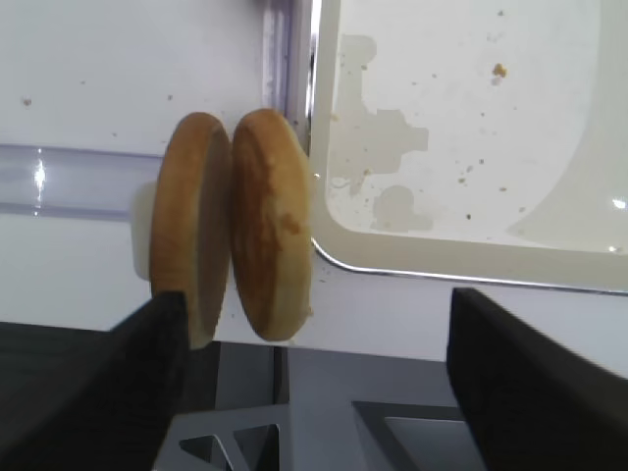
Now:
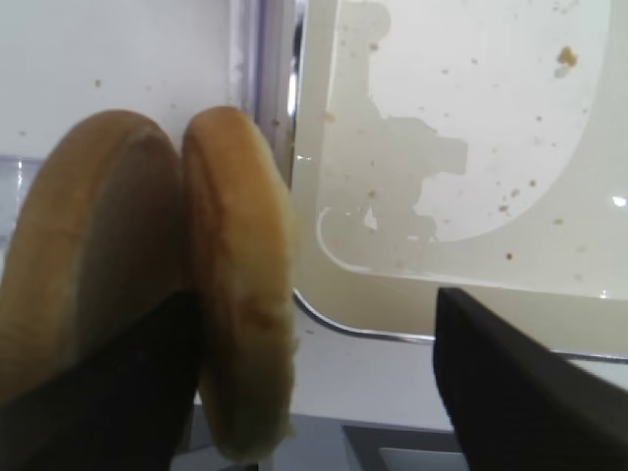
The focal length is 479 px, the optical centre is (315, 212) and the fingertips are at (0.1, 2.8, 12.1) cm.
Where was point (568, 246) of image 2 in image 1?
[511, 208]
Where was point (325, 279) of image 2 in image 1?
[333, 235]
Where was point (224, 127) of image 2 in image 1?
[266, 119]
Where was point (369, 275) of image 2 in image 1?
[365, 233]
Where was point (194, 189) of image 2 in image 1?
[245, 161]
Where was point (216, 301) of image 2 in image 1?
[263, 225]
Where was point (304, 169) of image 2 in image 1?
[317, 156]
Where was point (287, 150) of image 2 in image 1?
[304, 141]
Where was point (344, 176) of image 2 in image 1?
[345, 159]
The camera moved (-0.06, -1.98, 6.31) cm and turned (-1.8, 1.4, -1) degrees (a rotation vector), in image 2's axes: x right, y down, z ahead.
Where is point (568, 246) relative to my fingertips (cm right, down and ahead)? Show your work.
In image 1: (511, 208)
Lens distortion: small
Without the rotation = (511, 208) rotated by (1.8, -1.4, 1) degrees = (498, 196)
Disparity in x = 498 - 568 = -70 px
Pixels from centre = 498 - 315 = 183 px
Depth = (focal length * move right - pixels from centre * move ahead) / disparity = (479 * (-0.06) - 183 * 6.31) / (-70) = (-28.74 - 1154.73) / (-70) = -1183.47 / (-70) = 16.9 cm
Right of the camera = (x - centre x) * depth / focal length = (568 - 315) * 16.9 / 479 = 8.9 cm
Down from the camera = (y - centre y) * depth / focal length = (246 - 212) * 16.9 / 479 = 1.2 cm
From the fingertips = (right, down, depth) - fingertips = (8.9, 1.2, 16.9) - (0.1, 2.8, 12.1) = (8.8, -1.6, 4.8) cm
Would closing now pinch that exact spot? no
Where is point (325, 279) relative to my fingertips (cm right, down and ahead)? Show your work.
In image 1: (333, 235)
Lens distortion: small
Without the rotation = (333, 235) rotated by (1.8, -1.4, 1) degrees = (321, 220)
Disparity in y = 220 - 279 = -59 px
Pixels from centre = 220 - 212 = 8 px
Depth = (focal length * move down - pixels from centre * move ahead) / disparity = (479 * (-1.98) - 8 * 6.31) / (-59) = (-948.42 - 50.48) / (-59) = -998.9 / (-59) = 16.9 cm
Right of the camera = (x - centre x) * depth / focal length = (325 - 315) * 16.9 / 479 = 0.4 cm
Down from the camera = (y - centre y) * depth / focal length = (279 - 212) * 16.9 / 479 = 2.4 cm
From the fingertips = (right, down, depth) - fingertips = (0.4, 2.4, 16.9) - (0.1, 2.8, 12.1) = (0.3, -0.4, 4.8) cm
Would closing now pinch that exact spot? no
